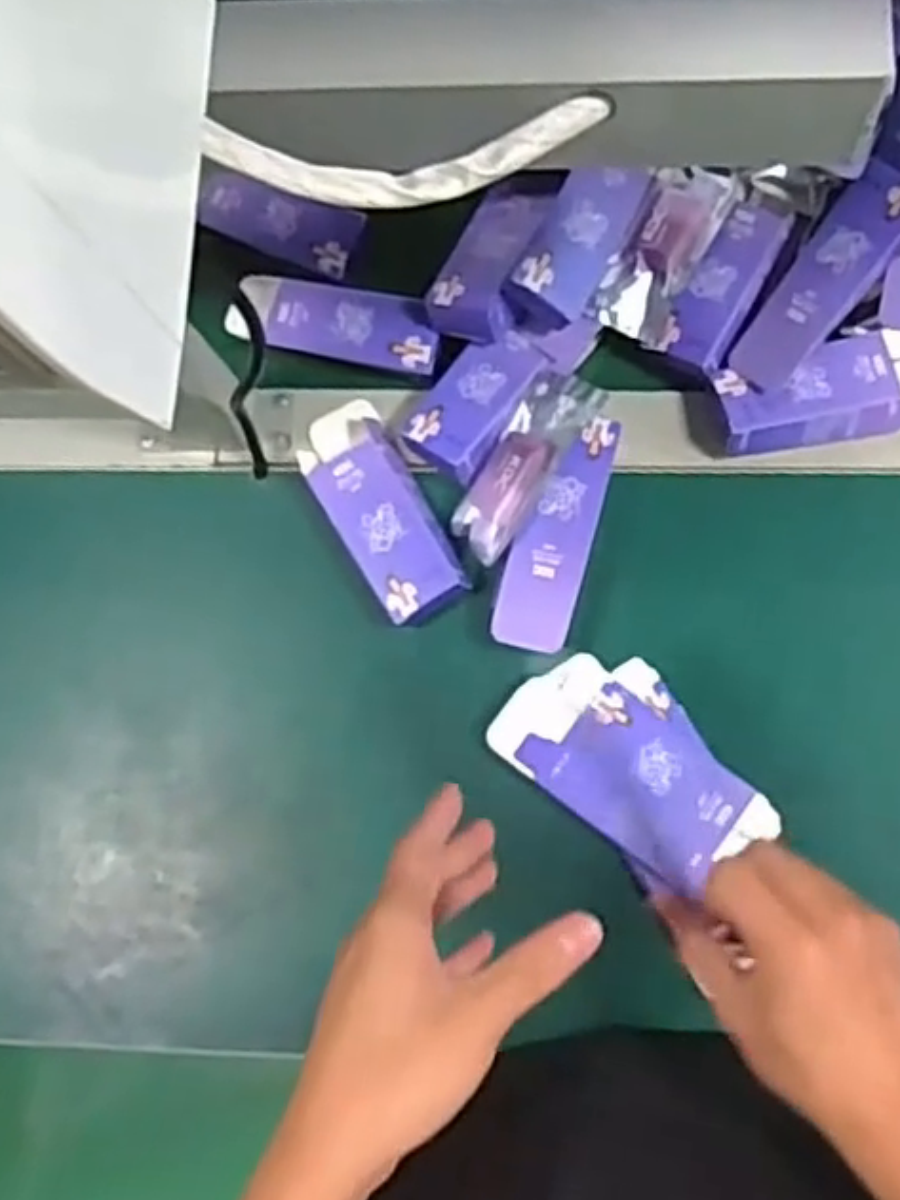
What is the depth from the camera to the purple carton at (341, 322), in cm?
72.3
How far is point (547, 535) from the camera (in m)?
0.665
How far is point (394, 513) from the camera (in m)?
0.683
